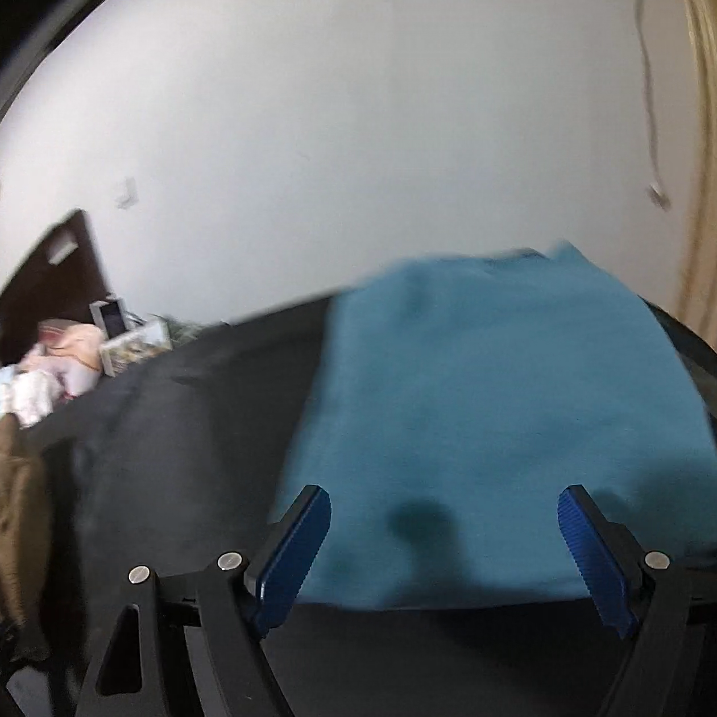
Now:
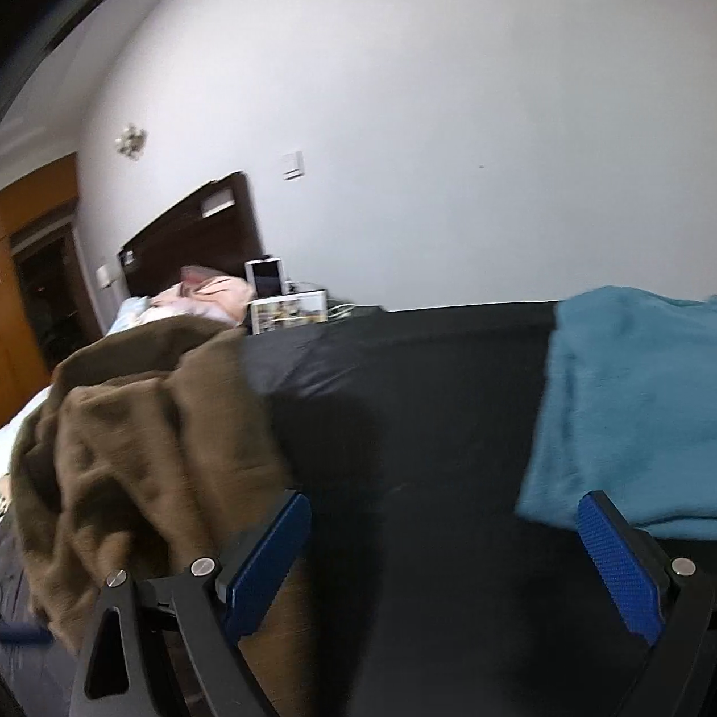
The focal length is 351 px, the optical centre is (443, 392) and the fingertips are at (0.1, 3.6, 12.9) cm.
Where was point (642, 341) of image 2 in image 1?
[440, 327]
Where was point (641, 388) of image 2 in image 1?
[432, 393]
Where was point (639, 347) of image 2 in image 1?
[437, 335]
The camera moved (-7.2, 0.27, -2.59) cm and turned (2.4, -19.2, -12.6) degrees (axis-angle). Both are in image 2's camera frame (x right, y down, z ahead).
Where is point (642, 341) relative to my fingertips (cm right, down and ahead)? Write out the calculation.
Match in image 1: (440, 327)
Lens distortion: too large to triangulate
Depth: about 27.8 cm
Right of the camera: about 18.0 cm
Down from the camera: about -4.6 cm
From the fingertips = (right, down, depth) - fingertips = (18.0, -4.6, 27.8) - (0.1, 3.6, 12.9) = (17.9, -8.2, 14.9) cm
Between the fingers? no
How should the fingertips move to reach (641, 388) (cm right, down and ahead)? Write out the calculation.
Match in image 1: (432, 393)
Lens distortion: too large to triangulate
Depth: about 24.0 cm
Right of the camera: about 15.3 cm
Down from the camera: about -0.4 cm
From the fingertips = (right, down, depth) - fingertips = (15.3, -0.4, 24.0) - (0.1, 3.6, 12.9) = (15.2, -4.0, 11.1) cm
Between the fingers? no
